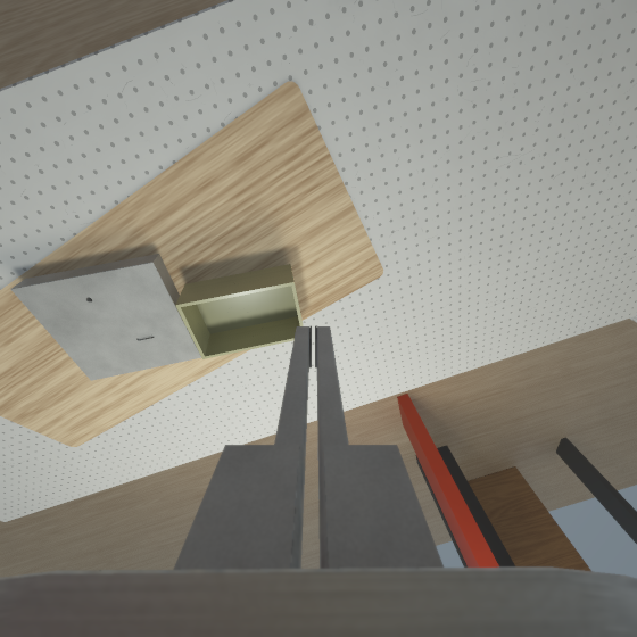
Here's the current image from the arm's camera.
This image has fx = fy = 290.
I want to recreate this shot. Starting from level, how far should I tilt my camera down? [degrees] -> 54 deg
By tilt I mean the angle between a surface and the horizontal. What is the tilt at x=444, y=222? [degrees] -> 0 deg
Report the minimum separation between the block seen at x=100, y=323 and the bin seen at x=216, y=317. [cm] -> 1.2 cm
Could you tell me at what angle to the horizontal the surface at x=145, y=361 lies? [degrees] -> 0 deg
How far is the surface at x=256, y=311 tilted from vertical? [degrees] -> 90 deg
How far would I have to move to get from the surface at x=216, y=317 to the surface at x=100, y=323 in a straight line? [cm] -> 13.8 cm
